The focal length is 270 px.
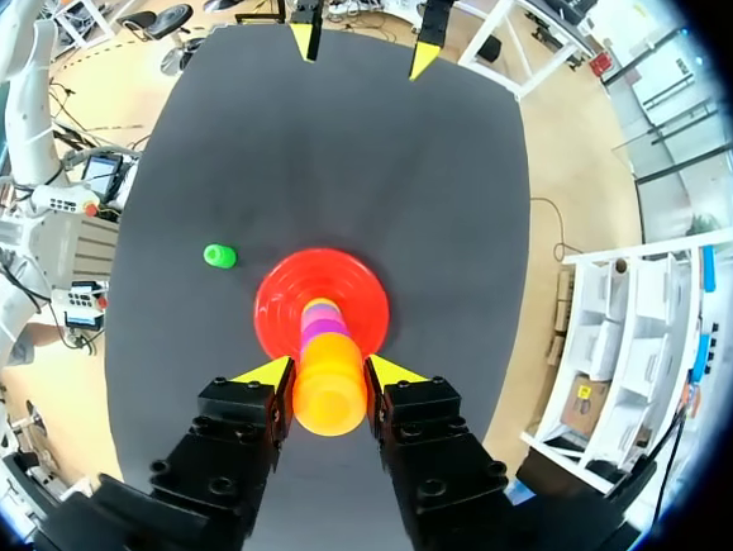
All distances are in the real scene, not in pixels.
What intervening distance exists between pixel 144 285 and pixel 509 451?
1861mm

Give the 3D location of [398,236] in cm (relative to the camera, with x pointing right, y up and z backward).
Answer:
(4.4, 5.3, -36.3)

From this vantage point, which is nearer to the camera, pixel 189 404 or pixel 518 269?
pixel 189 404

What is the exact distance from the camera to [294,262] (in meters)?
0.32

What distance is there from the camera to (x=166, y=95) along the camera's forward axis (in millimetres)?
925

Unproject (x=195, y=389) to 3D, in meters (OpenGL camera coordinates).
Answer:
(-0.246, -0.174, -0.311)

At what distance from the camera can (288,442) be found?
1.086 feet

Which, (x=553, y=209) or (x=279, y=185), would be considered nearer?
(x=279, y=185)

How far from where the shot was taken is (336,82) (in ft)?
1.17

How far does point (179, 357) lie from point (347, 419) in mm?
344

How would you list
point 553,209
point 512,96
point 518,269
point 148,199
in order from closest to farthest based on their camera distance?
point 148,199, point 518,269, point 512,96, point 553,209

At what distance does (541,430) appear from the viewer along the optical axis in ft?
3.75

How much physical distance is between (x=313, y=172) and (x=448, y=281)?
0.24 metres

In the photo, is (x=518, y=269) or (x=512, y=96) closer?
(x=518, y=269)

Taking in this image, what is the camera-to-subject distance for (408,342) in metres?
0.36

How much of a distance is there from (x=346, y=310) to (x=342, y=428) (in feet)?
0.76

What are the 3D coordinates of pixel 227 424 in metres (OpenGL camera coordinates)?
(-0.042, -0.048, -0.067)

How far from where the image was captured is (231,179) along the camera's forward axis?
326mm

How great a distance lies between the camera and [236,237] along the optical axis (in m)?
0.33

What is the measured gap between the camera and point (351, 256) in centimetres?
33.5

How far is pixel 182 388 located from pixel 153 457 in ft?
0.68

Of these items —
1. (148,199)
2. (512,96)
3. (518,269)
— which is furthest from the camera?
(512,96)

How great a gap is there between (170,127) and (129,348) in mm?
377
